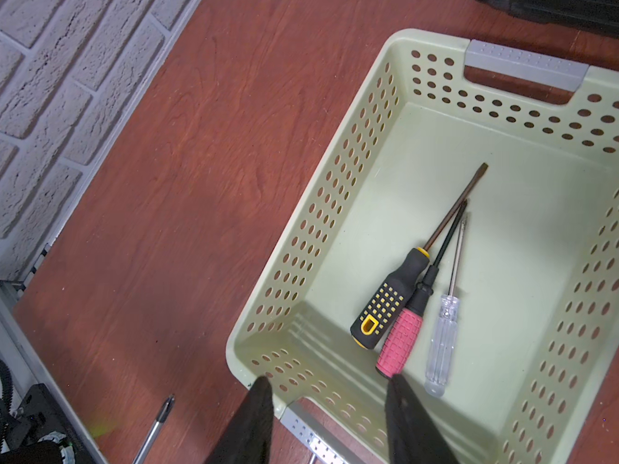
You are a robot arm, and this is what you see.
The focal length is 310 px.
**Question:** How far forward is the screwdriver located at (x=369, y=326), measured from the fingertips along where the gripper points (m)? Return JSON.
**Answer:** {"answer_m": 0.141}

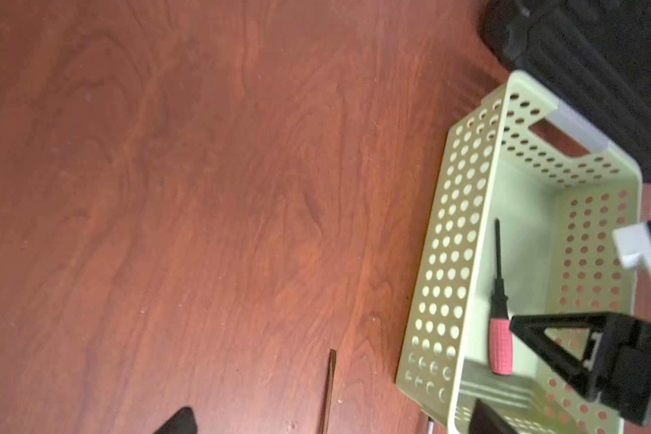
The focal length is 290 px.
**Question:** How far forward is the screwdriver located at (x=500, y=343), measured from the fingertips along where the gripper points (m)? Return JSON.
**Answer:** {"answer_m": 0.168}

